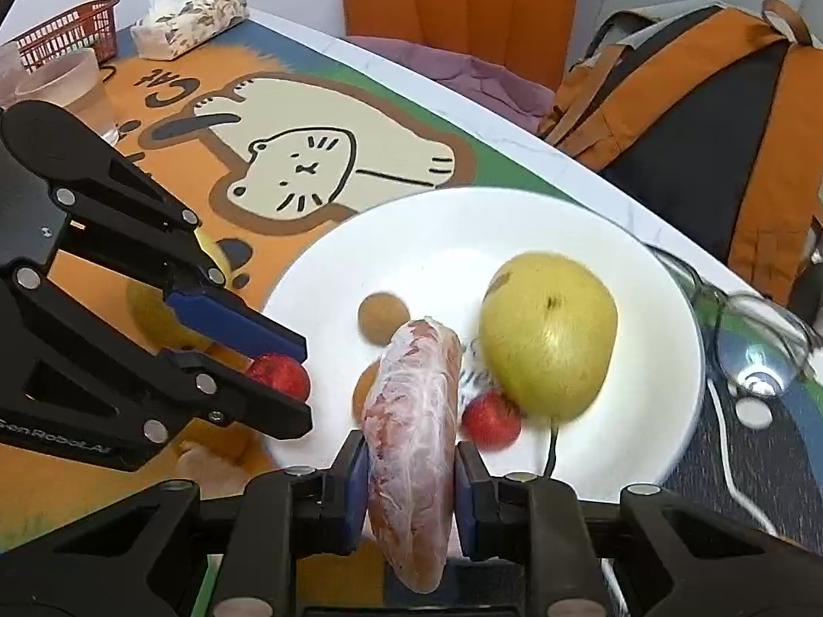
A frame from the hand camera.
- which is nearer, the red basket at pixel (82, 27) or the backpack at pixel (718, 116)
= backpack
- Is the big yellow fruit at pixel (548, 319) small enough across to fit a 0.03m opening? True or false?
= False
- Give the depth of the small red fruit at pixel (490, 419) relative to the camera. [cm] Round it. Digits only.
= 24
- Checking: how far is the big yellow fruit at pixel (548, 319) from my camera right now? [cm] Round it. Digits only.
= 22
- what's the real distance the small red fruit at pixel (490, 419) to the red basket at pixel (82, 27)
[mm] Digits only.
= 804
